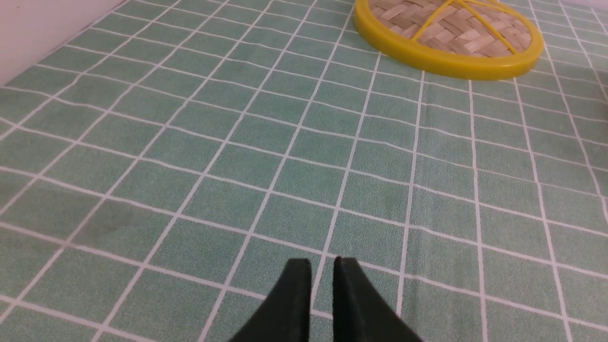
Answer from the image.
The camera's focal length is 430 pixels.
Prompt: What is the distance between the camera and the lid at [451, 33]?
Response: 45.9 centimetres

Prompt: Measure how far the point at [346, 217] and the lid at [451, 33] are from each other.
Response: 28.4 centimetres

Prompt: I need the actual distance from the point at [156, 136] to the point at [36, 194], not the on-screen one.
Response: 8.5 centimetres

Prompt: Of the point at [156, 136] and the point at [242, 319], which lies nearer to the camera?
Response: The point at [242, 319]

Prompt: How much distance separates the camera from the point at [581, 62]?
Response: 49.5 centimetres

Prompt: How far from the camera would you say the point at [346, 217] is?
Response: 28.0 centimetres

Prompt: Using depth, how far is the point at [581, 62] from the point at [246, 259]?
Response: 46.6 centimetres

Prompt: If I'm looking through this camera, how far away is the point at [36, 194]?
Response: 26.2 centimetres

